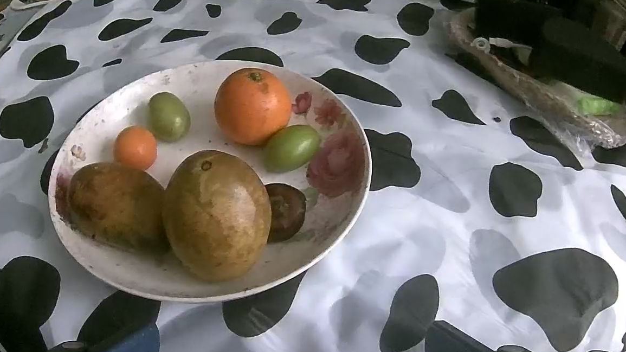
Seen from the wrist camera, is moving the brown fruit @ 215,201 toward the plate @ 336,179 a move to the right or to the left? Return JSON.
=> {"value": "right"}
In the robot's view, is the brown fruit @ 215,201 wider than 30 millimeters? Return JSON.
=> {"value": true}
